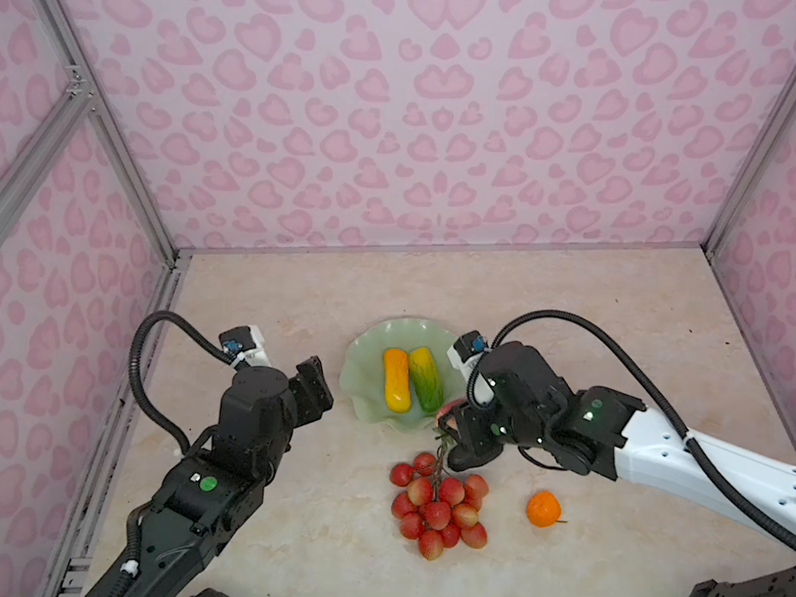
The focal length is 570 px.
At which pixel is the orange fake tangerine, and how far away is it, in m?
(543, 509), 0.838 m
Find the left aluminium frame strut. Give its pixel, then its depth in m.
(74, 99), 0.909 m
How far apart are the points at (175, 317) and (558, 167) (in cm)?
80.2
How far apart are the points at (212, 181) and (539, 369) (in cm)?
81.0
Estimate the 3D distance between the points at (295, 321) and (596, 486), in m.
0.62
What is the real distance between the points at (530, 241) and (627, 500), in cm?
58.4
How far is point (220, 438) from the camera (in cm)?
57.6
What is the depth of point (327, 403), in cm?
71.6
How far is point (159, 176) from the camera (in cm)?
111.8
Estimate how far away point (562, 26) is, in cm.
91.5
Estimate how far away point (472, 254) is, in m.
1.23
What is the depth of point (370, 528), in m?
0.86
